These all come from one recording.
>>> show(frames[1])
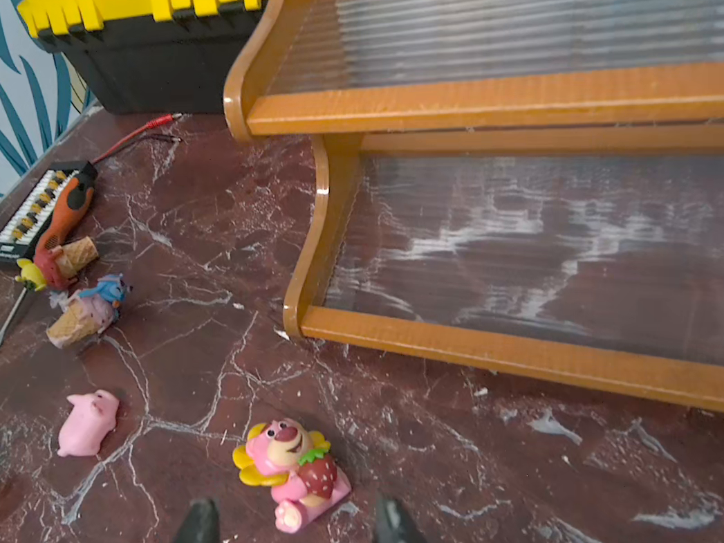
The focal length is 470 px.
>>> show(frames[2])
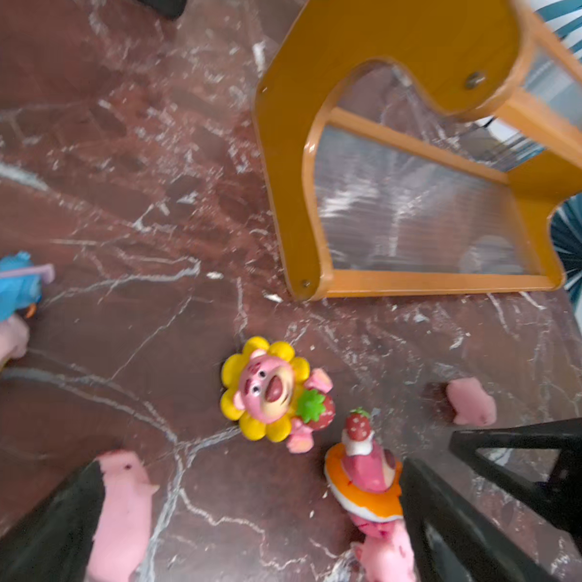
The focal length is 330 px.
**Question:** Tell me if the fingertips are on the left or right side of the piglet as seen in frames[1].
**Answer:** right

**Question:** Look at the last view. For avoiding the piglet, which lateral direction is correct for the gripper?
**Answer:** left

